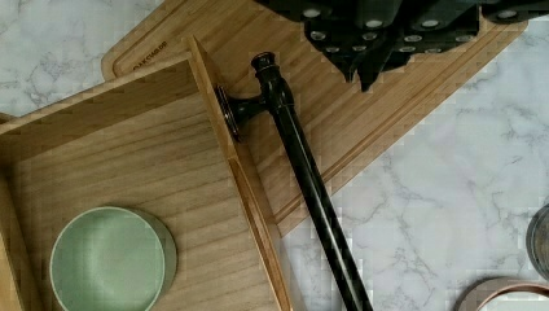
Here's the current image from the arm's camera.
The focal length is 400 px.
- the black bar handle at [303, 174] camera depth: 360mm
